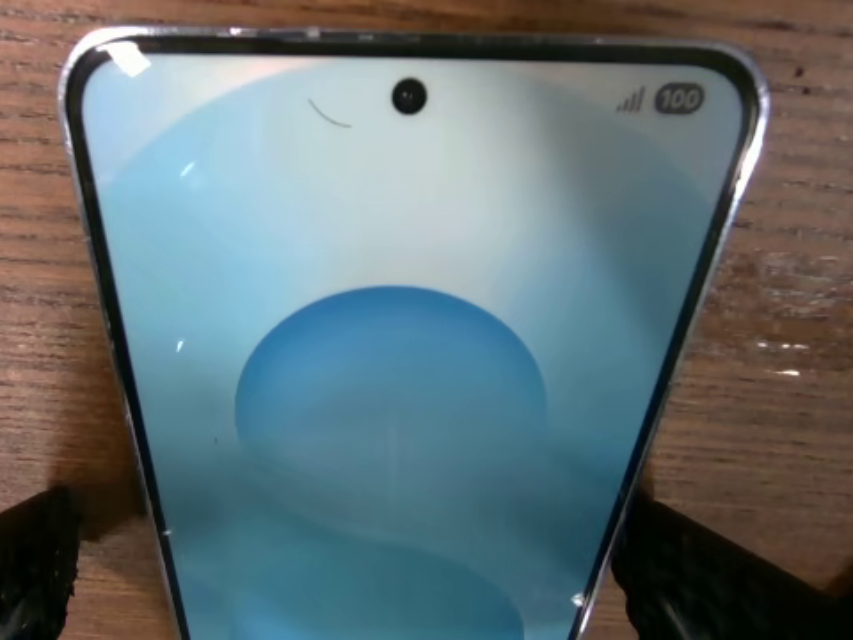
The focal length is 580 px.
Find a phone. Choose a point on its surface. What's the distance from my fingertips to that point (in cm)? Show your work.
Where the fingertips would meet: pixel (350, 525), depth: about 9.5 cm
Phone: pixel (409, 216), depth: about 6.3 cm
Forward = object depth - fingertip depth = 6.3 - 9.5 = -3.2 cm
Right of the fingertips: about 0.7 cm
Down from the fingertips: about -4.5 cm
Distance = sqrt(forward^2 + right^2 + down^2) = sqrt((-3.2)^2 + 0.7^2 + (-4.5)^2) = 5.6 cm
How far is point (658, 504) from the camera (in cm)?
9.0
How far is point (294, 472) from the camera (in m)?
0.082
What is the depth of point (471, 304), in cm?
6.8
